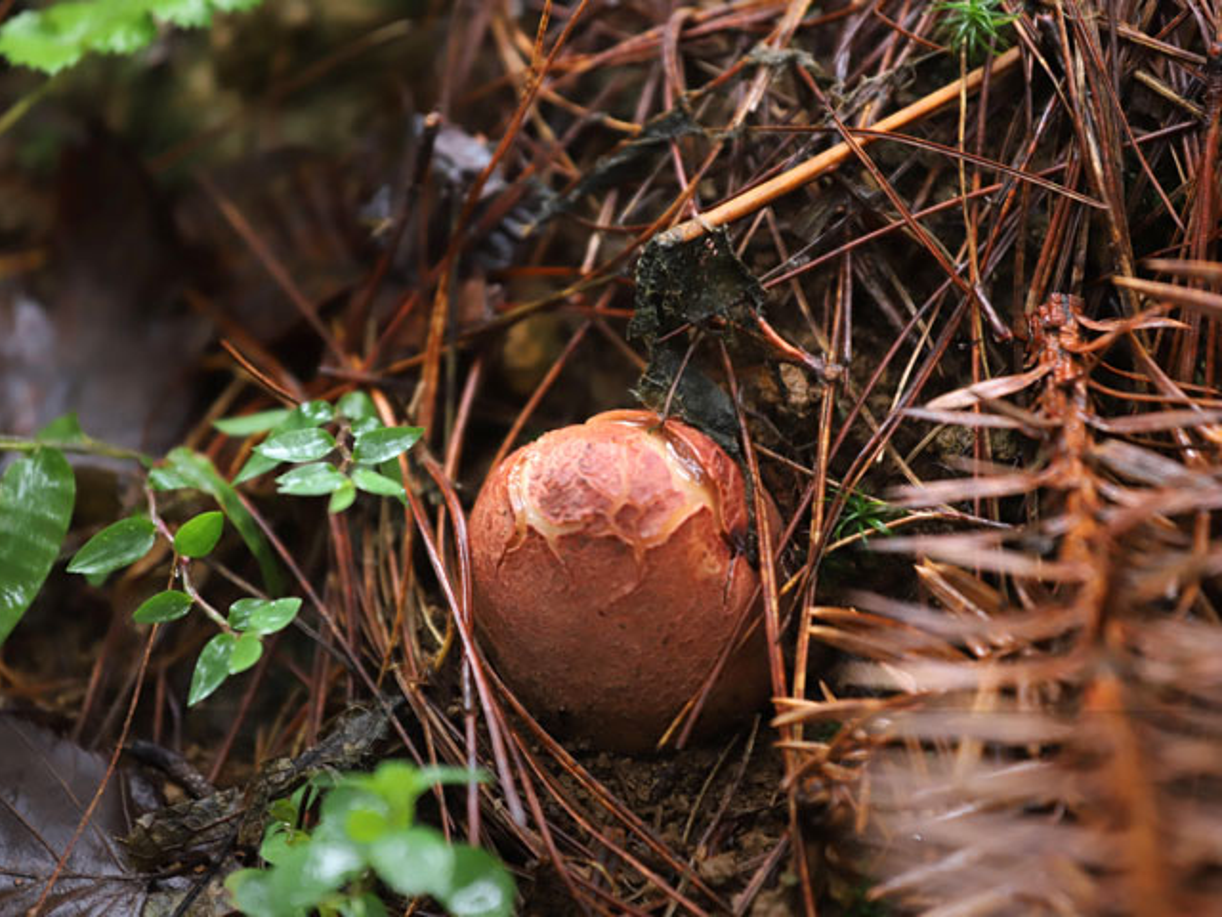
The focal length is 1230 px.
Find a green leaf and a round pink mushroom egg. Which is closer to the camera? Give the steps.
Green leaf: at (27, 533), depth ≈ 20.8 cm
Round pink mushroom egg: at (617, 579), depth ≈ 18.8 cm
Depths: 18.8 < 20.8
Closer: round pink mushroom egg
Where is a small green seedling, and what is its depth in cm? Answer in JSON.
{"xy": [327, 449], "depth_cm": 20.2}
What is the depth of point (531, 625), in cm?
19.4
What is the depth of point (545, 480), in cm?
19.3
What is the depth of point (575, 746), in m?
0.203
